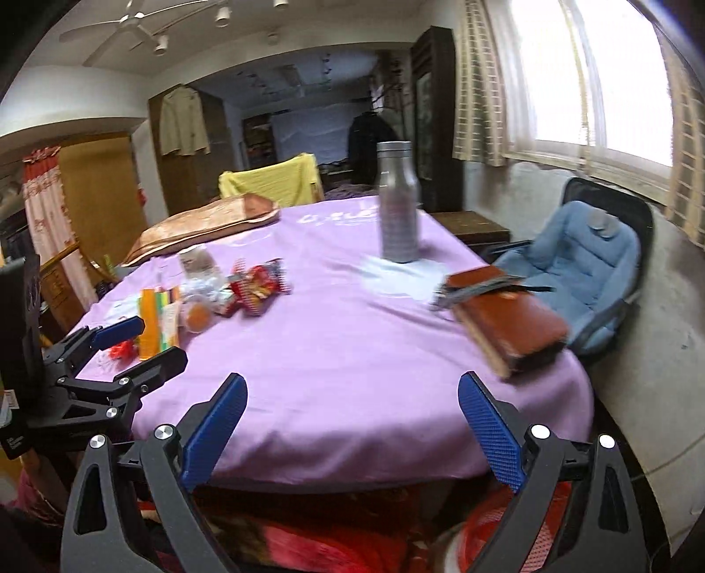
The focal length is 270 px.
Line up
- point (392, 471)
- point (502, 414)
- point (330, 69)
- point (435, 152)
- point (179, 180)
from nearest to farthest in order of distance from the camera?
1. point (502, 414)
2. point (392, 471)
3. point (435, 152)
4. point (179, 180)
5. point (330, 69)

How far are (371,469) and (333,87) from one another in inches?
216.39

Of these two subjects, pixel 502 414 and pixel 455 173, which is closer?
pixel 502 414

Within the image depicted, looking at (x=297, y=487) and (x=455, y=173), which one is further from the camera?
(x=455, y=173)

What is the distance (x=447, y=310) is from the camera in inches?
12.66

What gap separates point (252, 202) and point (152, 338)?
2.221ft

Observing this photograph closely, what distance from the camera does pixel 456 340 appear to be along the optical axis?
275mm

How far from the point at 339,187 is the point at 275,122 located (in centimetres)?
247.4

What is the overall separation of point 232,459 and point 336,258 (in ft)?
1.284

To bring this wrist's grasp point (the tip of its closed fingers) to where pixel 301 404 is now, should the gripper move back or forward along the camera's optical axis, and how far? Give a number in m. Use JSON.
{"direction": "forward", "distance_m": 0.100}

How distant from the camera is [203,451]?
0.067m

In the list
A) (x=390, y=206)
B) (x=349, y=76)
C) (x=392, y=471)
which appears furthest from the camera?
(x=349, y=76)

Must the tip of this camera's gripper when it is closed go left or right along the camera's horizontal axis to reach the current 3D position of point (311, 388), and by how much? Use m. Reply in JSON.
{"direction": "left", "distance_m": 0.042}

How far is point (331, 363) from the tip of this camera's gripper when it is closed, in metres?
0.151

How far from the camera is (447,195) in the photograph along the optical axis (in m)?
1.867

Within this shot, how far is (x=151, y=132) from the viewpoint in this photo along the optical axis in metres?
1.737

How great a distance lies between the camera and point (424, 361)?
0.258m

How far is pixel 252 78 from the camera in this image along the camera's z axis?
262.6 cm

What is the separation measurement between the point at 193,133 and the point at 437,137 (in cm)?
212.6

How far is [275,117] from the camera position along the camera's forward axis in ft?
14.384

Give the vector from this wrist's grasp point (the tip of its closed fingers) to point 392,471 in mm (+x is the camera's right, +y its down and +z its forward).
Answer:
(32, 115, 73)

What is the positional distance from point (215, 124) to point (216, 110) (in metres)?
0.202

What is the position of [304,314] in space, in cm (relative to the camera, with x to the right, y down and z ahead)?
(-6.8, 2.0, 36.7)

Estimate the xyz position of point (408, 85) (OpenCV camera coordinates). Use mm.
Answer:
(488, -1948, 1866)

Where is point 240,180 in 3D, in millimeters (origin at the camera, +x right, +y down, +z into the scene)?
(-667, -693, 1381)

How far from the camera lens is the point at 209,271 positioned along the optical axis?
15.20 inches

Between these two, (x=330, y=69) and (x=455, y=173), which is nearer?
(x=455, y=173)
